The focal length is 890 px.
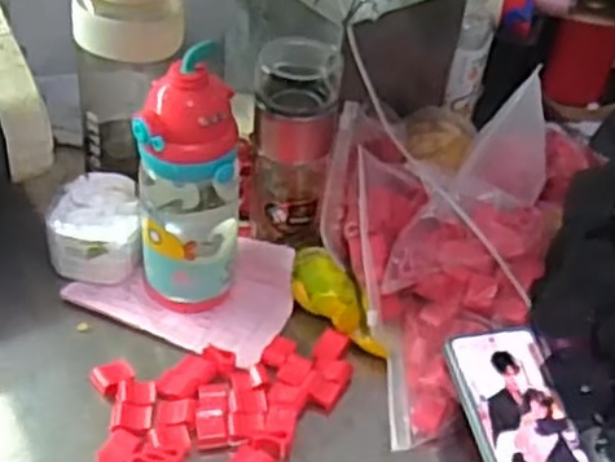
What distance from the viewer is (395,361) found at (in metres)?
0.683

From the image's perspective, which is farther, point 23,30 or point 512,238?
point 23,30

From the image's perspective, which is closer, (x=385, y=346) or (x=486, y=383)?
(x=486, y=383)

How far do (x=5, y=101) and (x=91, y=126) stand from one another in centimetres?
7.5

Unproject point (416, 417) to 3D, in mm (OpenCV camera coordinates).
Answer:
(78, 134, 641)

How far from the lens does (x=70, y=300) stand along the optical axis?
719 millimetres

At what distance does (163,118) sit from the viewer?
61.2 cm

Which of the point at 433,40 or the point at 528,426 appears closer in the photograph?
the point at 528,426

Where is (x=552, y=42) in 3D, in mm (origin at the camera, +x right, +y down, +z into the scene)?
(265, -205, 965)

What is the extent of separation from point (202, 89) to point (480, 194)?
0.831ft

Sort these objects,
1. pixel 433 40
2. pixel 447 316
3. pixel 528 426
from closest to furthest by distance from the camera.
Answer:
pixel 528 426
pixel 447 316
pixel 433 40

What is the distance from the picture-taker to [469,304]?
2.244 ft

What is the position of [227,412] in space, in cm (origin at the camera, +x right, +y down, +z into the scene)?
(-5.8, 13.0, 64.1)

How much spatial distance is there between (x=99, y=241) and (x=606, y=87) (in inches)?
22.71

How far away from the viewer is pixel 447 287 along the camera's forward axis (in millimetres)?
691

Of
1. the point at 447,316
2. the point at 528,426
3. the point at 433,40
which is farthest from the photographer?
the point at 433,40

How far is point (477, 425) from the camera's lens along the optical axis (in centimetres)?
61.1

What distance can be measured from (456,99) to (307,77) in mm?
228

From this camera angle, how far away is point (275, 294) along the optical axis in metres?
0.741

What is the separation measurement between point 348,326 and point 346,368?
0.037 metres

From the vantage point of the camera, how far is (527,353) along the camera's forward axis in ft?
2.142

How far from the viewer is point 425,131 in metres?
0.776

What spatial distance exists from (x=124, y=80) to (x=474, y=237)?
316 mm
